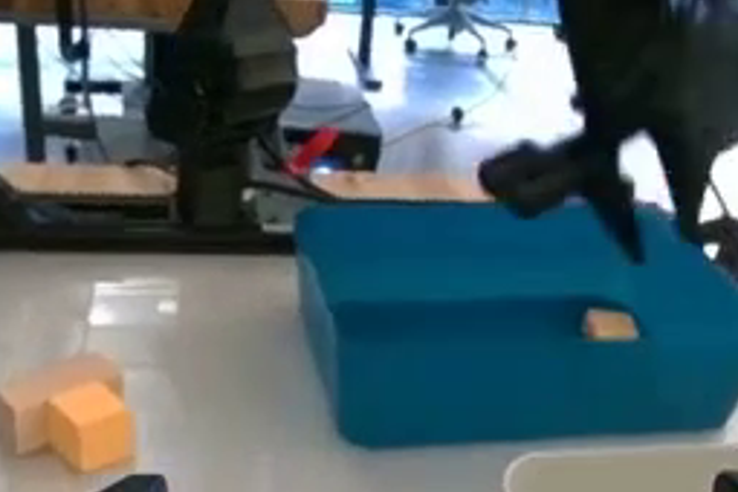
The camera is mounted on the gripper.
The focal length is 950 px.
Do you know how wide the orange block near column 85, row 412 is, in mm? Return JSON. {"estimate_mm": 41}
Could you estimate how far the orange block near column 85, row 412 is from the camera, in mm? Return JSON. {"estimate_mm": 450}
